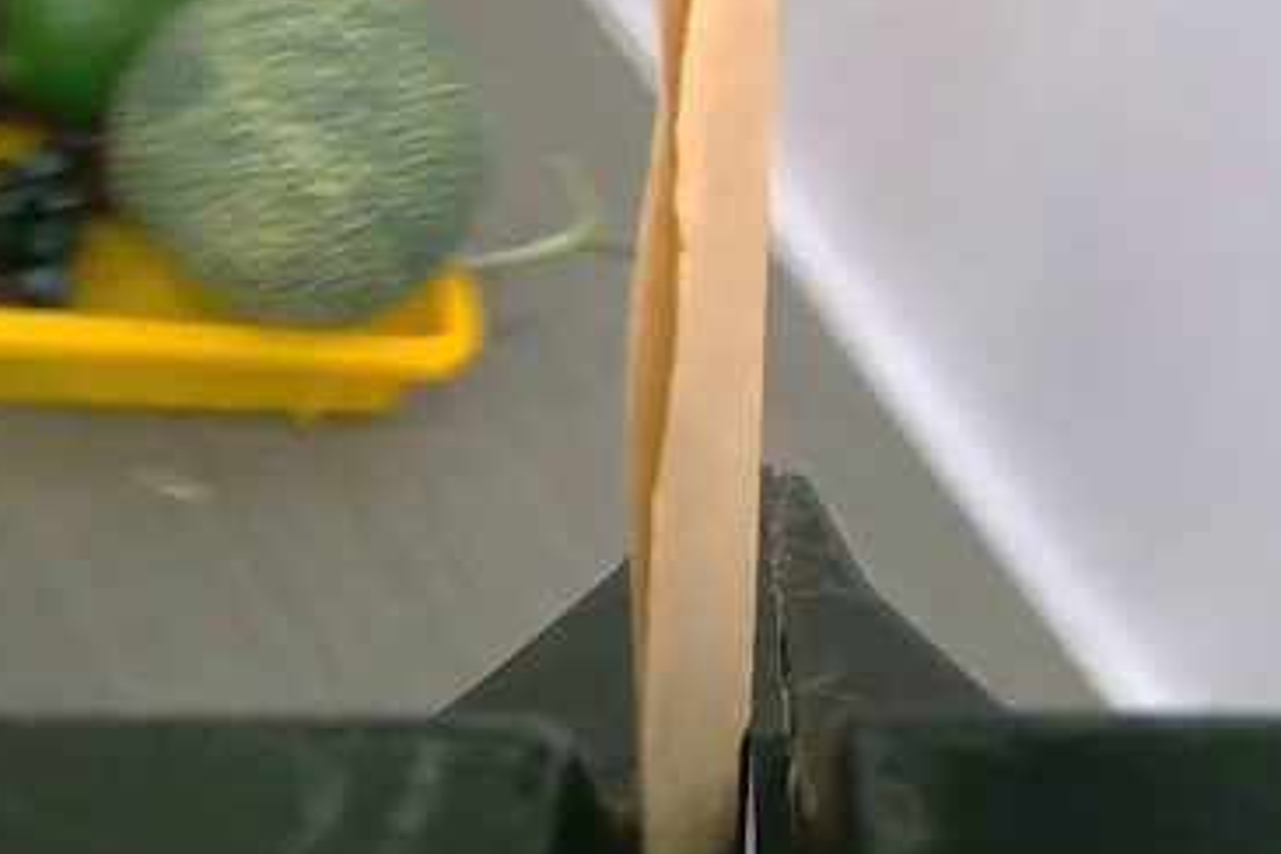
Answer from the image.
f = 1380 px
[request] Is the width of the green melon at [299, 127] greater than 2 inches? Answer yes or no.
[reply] Yes.
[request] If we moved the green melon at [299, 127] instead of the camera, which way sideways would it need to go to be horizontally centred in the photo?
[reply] Right.
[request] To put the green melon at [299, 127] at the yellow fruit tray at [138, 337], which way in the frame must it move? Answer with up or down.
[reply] Down.
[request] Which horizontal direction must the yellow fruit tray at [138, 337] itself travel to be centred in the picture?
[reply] Right.
